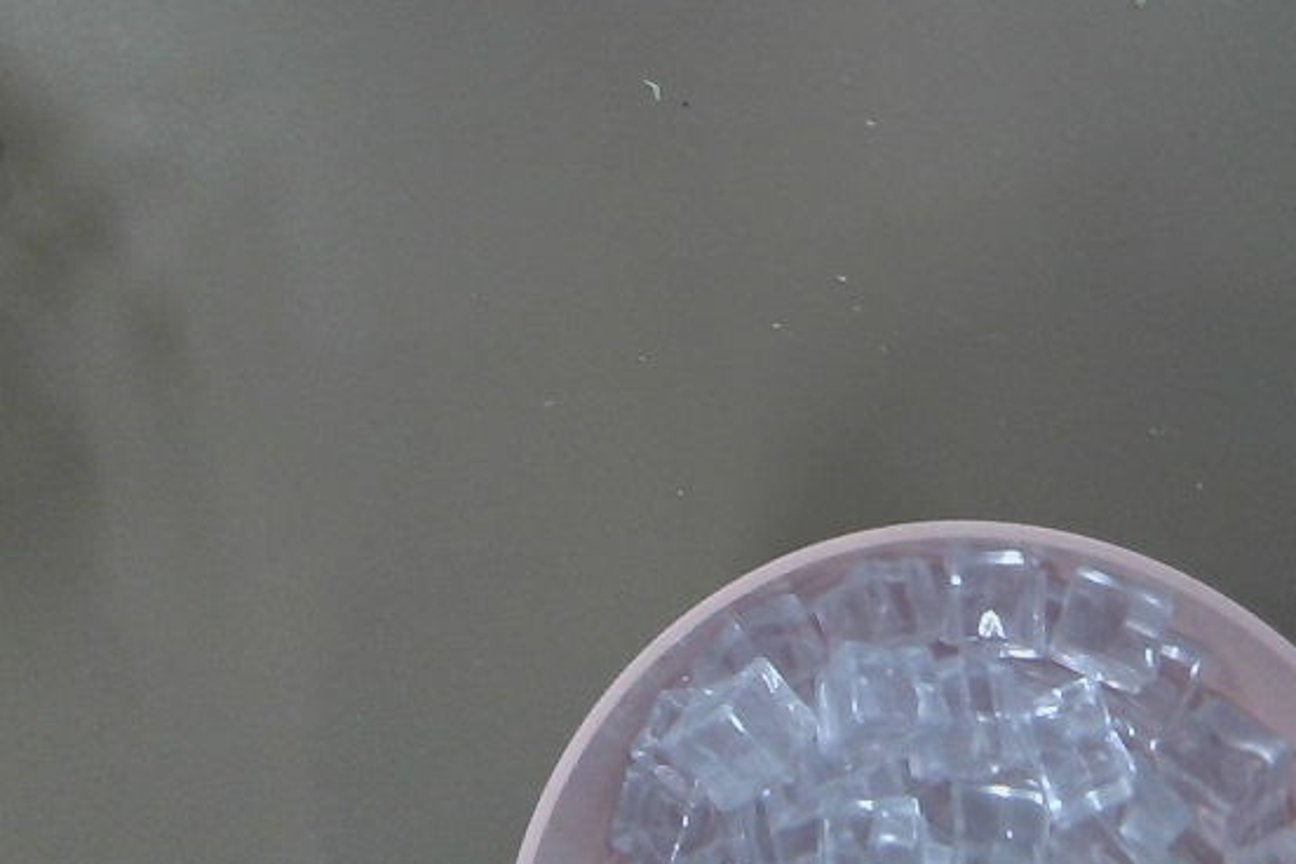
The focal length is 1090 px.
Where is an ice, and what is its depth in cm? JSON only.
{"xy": [1109, 630], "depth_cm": 24.3}
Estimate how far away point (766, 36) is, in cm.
34.9
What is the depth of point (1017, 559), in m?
0.242
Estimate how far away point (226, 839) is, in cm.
32.9
